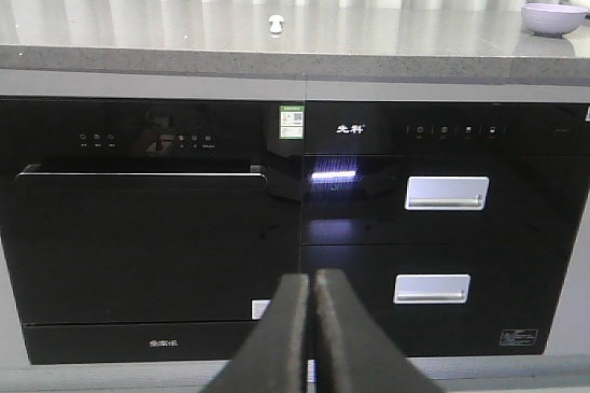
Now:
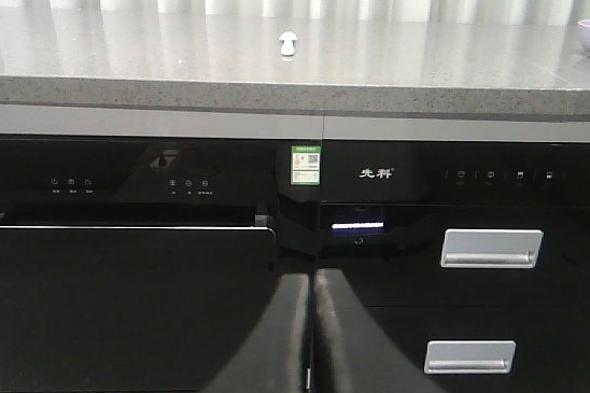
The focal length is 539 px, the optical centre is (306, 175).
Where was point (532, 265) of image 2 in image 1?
[481, 207]
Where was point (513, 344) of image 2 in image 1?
[468, 277]
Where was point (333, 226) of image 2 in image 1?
[313, 175]
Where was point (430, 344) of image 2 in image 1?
[398, 277]
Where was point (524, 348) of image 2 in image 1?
[478, 281]
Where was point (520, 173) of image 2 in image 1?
[468, 129]
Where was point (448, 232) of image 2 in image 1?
[410, 179]
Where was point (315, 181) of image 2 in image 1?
[300, 136]
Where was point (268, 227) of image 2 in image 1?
[261, 174]
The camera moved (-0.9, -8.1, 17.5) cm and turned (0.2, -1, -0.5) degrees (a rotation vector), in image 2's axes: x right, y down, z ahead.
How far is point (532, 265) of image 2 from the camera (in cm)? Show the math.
In image 1: (481, 207)
Lens distortion: small
With the camera's turn undone = (481, 207) rotated by (-0.2, 1, 0.5) degrees = (491, 211)
Shift in y = 211 - 265 = -54 px
Pixels from centre = 211 - 175 = 36 px
Depth = (focal length × move down - pixels from centre × move ahead) / shift = (539 × (-8.1) - 36 × 17.5) / (-54) = (-4365.9 - 630) / (-54) = -4995.9 / (-54) = 92.5 cm
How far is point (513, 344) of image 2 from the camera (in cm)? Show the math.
In image 1: (468, 277)
Lens distortion: small
With the camera's turn undone = (468, 277) rotated by (-0.2, 1, 0.5) degrees = (478, 281)
Shift in y = 281 - 344 = -63 px
Pixels from centre = 281 - 175 = 106 px
Depth = (focal length × move down - pixels from centre × move ahead) / shift = (539 × (-8.1) - 106 × 17.5) / (-63) = (-4365.9 - 1855) / (-63) = -6220.9 / (-63) = 98.7 cm
